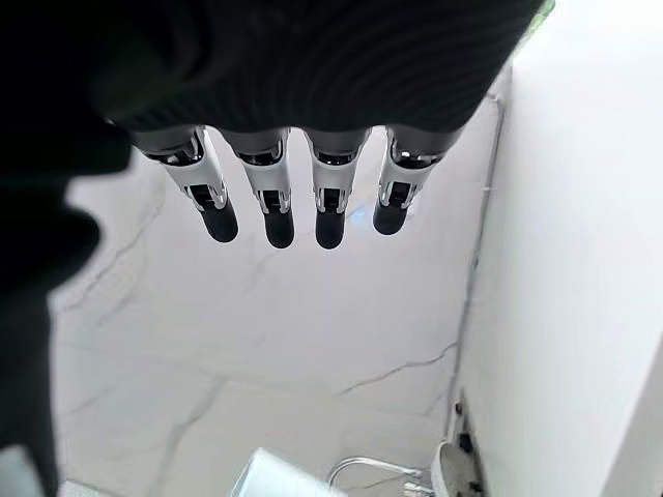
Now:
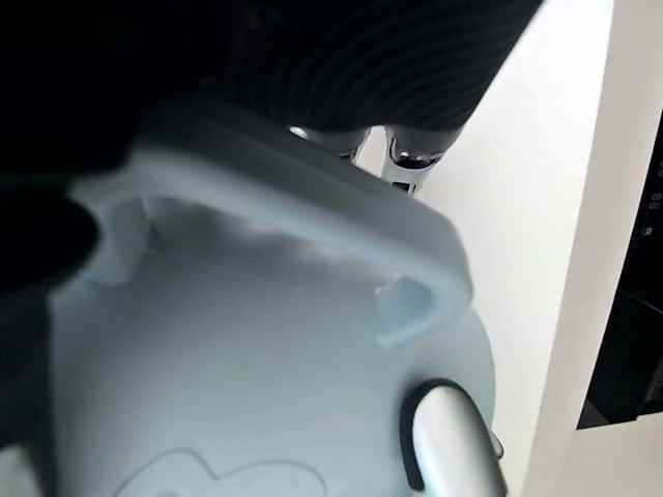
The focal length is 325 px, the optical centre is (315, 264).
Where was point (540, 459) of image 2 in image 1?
out of view
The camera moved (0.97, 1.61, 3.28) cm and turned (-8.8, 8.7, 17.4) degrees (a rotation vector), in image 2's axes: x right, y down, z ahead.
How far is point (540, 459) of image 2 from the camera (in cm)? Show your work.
Same point in image 1: out of view, so can't triangulate
Depth by eye ~ 38.9 cm
